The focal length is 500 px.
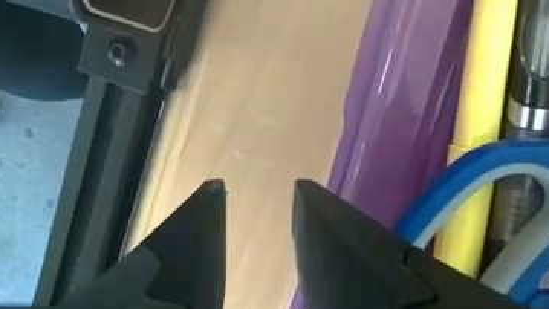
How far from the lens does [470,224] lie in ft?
0.37

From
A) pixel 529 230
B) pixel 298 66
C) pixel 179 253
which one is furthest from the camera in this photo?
pixel 298 66

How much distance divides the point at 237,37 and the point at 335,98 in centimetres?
3.1

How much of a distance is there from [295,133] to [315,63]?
0.064 feet

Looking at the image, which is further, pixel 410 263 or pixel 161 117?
pixel 161 117

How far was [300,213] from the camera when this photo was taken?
0.10m

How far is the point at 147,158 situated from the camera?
14.4cm

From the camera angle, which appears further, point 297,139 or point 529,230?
point 297,139

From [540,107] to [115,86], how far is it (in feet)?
0.34

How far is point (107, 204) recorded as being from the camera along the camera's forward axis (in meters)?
0.14

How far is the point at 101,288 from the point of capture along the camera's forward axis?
0.196ft

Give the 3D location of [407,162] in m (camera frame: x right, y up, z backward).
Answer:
(0.033, -0.002, -0.130)

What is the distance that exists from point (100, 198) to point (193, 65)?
0.157 feet

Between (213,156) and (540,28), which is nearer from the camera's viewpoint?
(540,28)

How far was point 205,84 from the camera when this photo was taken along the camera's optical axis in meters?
0.14

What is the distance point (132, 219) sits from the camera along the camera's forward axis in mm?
148

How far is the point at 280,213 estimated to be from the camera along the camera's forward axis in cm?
14.1

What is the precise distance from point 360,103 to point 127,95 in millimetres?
63

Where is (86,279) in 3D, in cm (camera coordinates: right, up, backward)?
(-5.7, -3.8, -14.8)

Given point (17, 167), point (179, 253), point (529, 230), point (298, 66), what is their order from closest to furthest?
1. point (179, 253)
2. point (529, 230)
3. point (298, 66)
4. point (17, 167)

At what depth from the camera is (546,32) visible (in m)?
0.11

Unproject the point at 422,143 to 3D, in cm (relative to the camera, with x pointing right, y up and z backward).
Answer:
(3.6, 0.3, -12.9)
